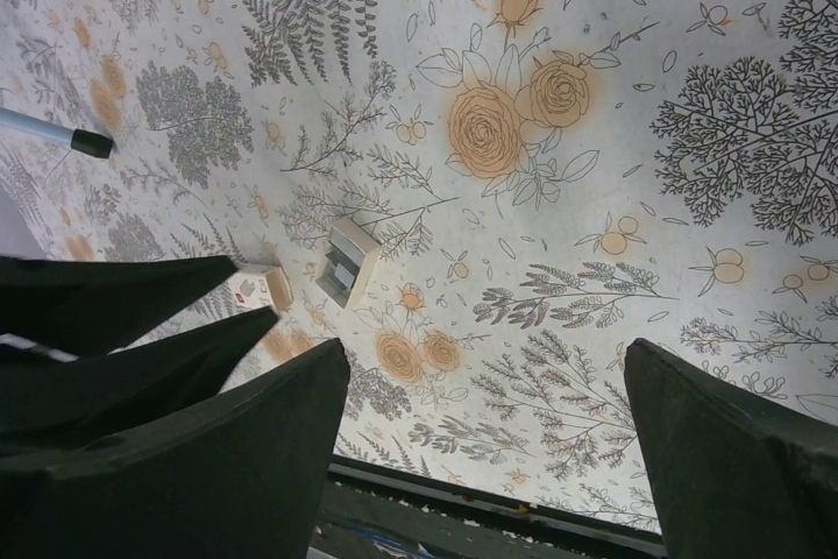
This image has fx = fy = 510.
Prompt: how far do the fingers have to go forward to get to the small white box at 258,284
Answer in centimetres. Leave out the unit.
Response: 15.3

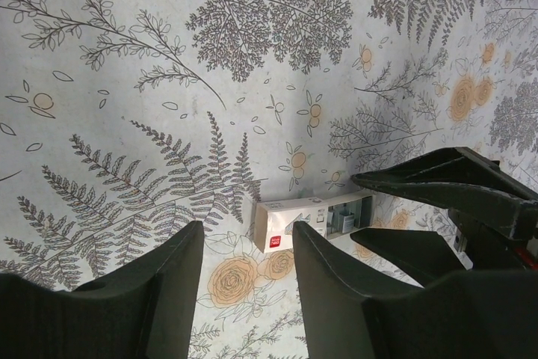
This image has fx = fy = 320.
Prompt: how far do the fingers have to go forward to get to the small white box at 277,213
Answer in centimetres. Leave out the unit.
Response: 4.1

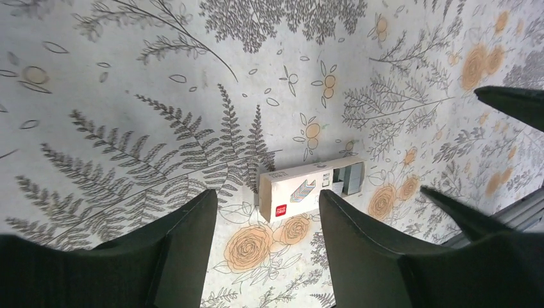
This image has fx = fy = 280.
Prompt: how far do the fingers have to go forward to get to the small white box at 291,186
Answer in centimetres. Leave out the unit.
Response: 2.2

